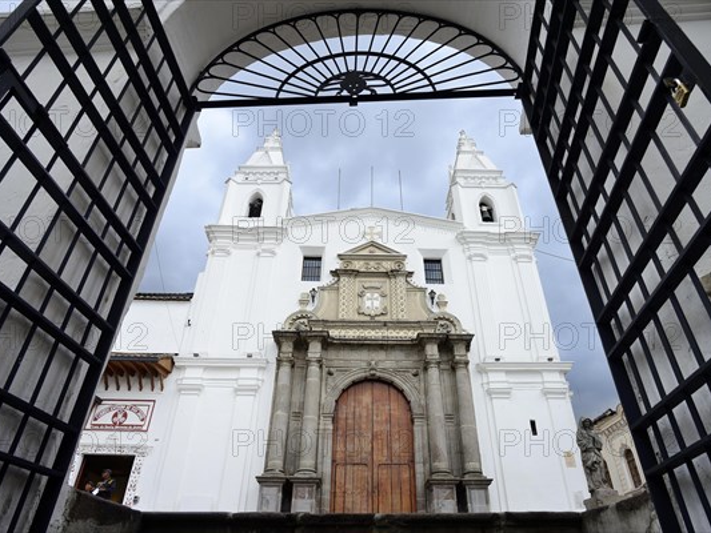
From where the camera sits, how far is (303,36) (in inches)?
156

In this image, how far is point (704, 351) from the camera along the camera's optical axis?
1737 mm

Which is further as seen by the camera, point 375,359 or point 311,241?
point 311,241

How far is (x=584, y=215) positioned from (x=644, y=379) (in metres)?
0.81

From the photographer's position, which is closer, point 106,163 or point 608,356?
point 608,356

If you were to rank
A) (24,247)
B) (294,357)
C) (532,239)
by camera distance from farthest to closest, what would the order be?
(532,239) > (294,357) > (24,247)

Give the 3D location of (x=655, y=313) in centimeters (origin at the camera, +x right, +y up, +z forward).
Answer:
(113, -18, 170)

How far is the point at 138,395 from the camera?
36.0 ft

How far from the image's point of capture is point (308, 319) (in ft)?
39.9

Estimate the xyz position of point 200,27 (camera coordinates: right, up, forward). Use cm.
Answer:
(-117, 182, 349)

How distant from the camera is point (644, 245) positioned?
5.60 ft

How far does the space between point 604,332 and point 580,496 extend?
9662 mm

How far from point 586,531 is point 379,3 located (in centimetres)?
440

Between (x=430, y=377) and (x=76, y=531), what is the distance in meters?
9.54

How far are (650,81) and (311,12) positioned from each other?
264 cm

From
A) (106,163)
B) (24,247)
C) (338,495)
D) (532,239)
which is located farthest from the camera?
(532,239)

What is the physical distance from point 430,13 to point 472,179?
503 inches

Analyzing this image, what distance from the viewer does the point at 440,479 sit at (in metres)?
9.46

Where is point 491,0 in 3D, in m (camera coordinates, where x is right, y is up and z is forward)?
(1.04, 2.03, 3.47)

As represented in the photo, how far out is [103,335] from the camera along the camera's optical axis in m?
2.28

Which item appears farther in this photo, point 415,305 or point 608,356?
point 415,305

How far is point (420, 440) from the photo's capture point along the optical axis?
1044 centimetres

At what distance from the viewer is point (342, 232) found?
1450cm
